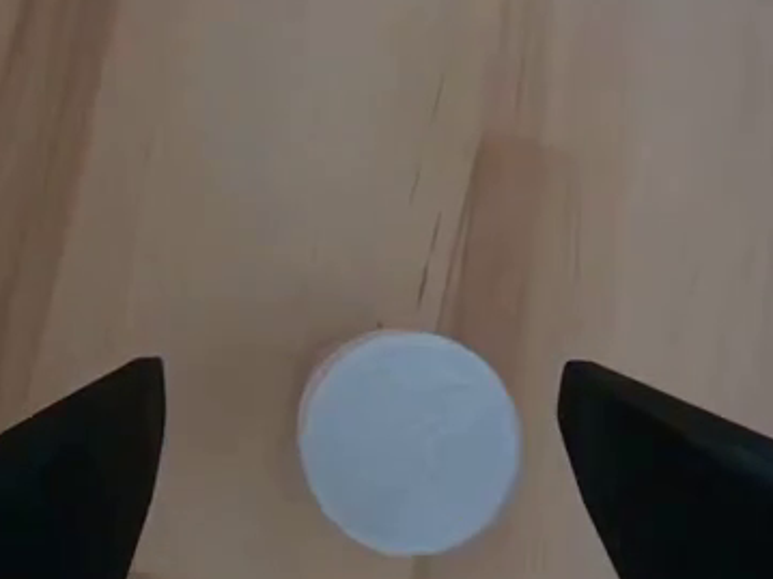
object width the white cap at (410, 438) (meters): 0.038
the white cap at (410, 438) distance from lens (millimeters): 119
